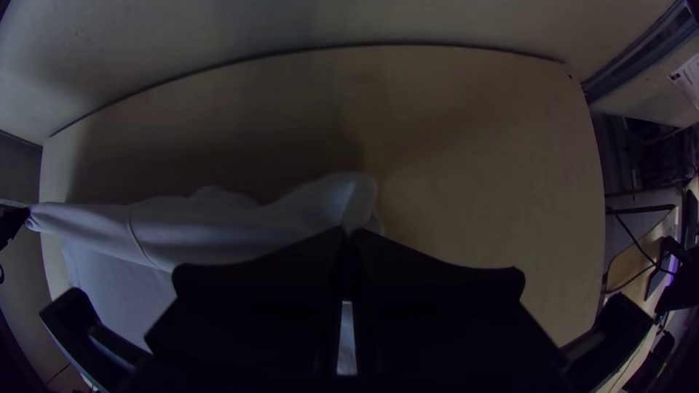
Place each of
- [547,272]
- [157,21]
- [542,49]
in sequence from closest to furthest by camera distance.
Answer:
[157,21] → [547,272] → [542,49]

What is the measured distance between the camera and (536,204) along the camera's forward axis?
202 mm

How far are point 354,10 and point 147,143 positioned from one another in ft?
0.921

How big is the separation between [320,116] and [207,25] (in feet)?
0.504

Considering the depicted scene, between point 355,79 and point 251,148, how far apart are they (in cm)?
11.9

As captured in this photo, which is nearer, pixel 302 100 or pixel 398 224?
pixel 398 224

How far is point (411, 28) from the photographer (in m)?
0.223

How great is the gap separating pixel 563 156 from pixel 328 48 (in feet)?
0.958

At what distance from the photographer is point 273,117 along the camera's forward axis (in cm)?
22.9

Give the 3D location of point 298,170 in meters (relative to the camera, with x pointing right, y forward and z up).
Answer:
(-0.044, 0.219, -0.004)

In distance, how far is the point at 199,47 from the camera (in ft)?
0.725

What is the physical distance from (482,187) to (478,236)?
1.79 inches

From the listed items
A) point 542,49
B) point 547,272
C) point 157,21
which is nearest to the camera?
point 157,21

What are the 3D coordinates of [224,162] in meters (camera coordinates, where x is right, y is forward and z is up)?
(-0.120, 0.223, 0.003)

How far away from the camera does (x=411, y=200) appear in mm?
210

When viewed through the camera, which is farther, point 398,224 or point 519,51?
point 519,51

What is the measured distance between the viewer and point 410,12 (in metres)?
0.204

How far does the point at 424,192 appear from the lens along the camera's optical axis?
211 millimetres

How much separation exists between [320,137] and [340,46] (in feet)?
0.346

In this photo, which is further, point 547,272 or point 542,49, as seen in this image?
point 542,49

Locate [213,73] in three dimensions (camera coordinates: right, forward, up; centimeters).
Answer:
(-15.4, 24.3, 10.6)

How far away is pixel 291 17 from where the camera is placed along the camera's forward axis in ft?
0.672

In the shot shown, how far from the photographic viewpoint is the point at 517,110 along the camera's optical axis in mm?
220
